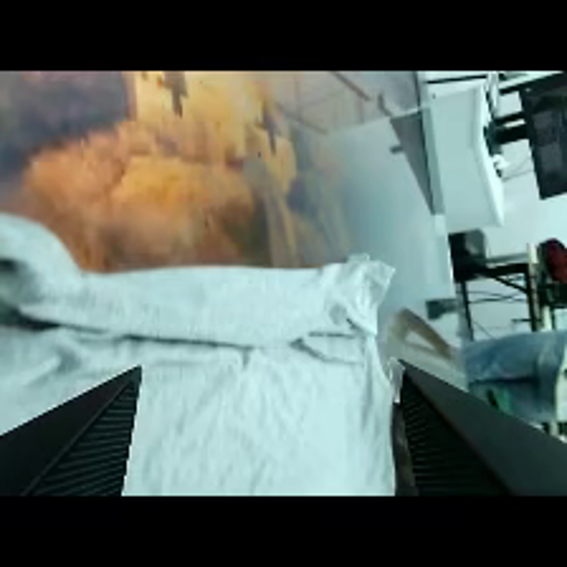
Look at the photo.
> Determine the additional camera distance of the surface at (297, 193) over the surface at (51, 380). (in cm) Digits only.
31.4
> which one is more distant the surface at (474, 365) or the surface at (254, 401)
surface at (474, 365)
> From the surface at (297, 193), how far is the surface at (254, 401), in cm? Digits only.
24.6
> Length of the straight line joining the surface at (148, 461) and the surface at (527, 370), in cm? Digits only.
219.3
